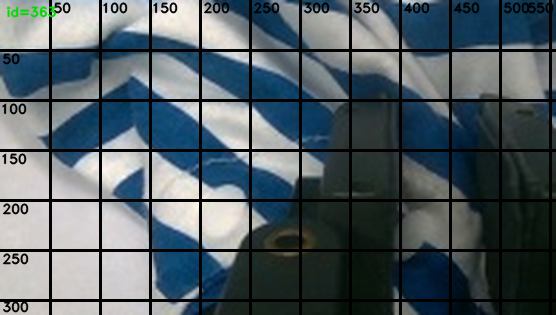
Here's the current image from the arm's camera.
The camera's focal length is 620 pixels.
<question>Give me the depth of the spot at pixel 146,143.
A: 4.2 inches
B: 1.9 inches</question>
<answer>A</answer>
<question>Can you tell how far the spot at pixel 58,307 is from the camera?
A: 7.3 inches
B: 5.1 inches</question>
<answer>B</answer>
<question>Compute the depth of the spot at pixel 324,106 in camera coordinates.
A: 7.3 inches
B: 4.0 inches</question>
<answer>B</answer>
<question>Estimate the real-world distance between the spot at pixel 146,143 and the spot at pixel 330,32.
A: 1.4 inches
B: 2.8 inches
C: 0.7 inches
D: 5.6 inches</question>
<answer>A</answer>
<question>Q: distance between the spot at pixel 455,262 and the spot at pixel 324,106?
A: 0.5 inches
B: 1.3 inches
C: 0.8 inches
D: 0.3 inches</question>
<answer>B</answer>
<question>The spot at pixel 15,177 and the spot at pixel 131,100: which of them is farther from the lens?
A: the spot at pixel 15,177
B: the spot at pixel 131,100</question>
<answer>A</answer>
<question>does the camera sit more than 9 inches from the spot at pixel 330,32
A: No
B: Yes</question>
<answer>A</answer>
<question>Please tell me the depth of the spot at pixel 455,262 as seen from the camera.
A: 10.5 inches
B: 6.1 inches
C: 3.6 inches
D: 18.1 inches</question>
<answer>C</answer>
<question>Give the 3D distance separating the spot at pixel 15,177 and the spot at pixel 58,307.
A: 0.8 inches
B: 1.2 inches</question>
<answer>B</answer>
